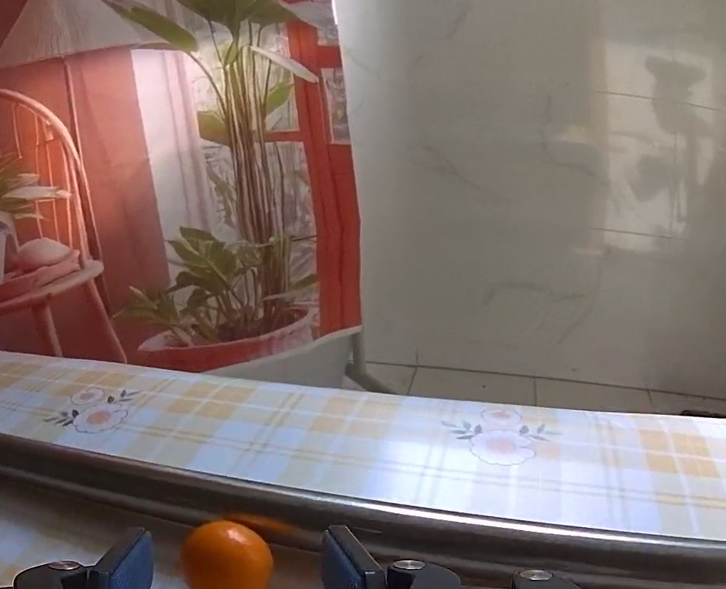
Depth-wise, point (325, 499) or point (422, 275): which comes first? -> point (325, 499)
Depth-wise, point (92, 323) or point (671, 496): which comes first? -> point (671, 496)
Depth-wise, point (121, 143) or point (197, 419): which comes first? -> point (197, 419)
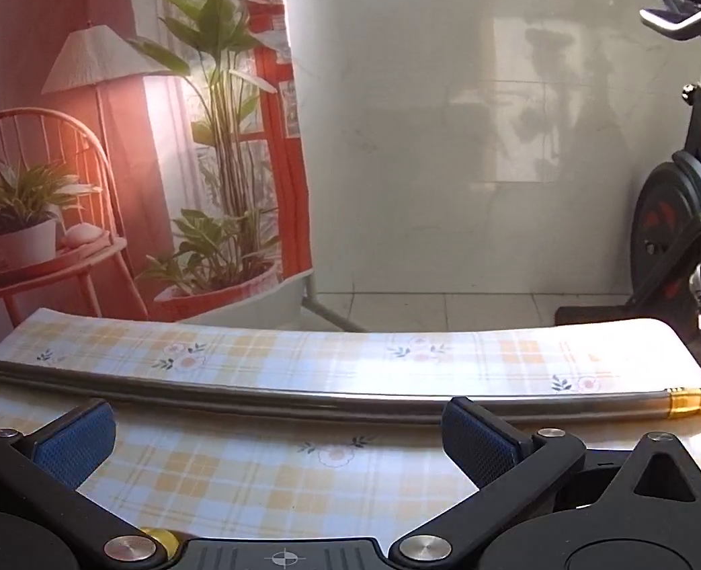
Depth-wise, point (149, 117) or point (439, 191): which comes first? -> point (149, 117)
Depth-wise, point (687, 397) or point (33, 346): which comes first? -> point (687, 397)
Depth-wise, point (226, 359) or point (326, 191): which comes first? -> point (226, 359)
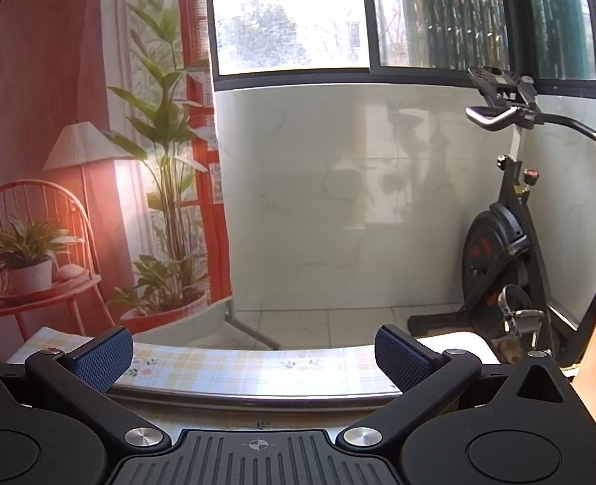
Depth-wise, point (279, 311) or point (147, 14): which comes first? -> point (147, 14)
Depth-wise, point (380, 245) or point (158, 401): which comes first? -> point (158, 401)
